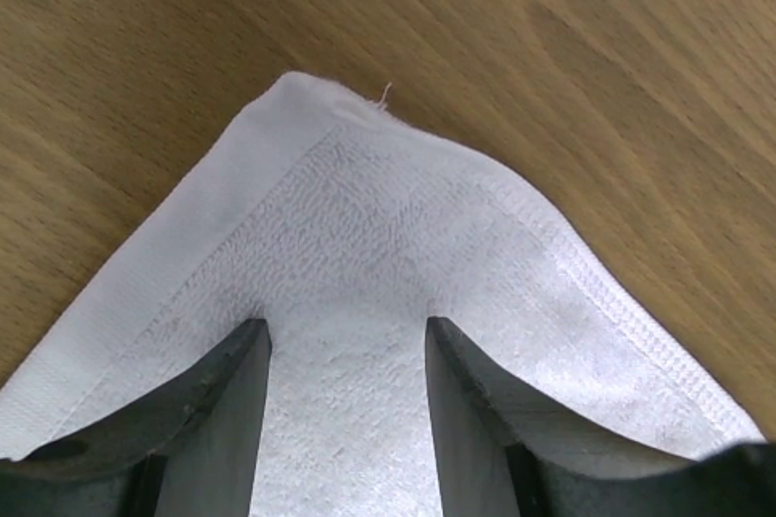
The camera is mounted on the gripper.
### Is 1 centimeter more than the distance from the fingertips to the white cloth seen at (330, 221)?
No.

